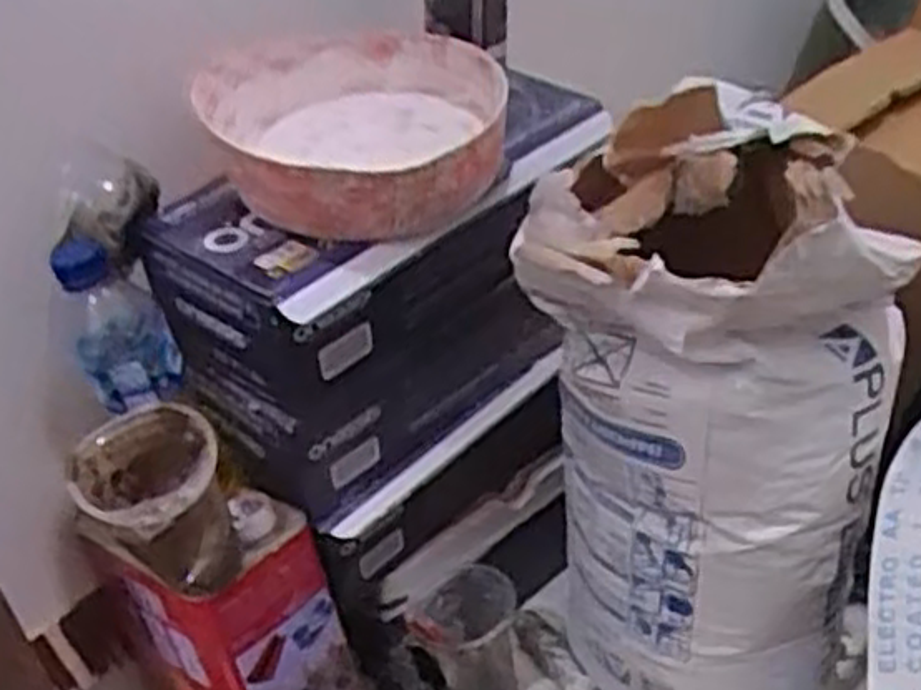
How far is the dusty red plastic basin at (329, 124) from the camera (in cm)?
77.2
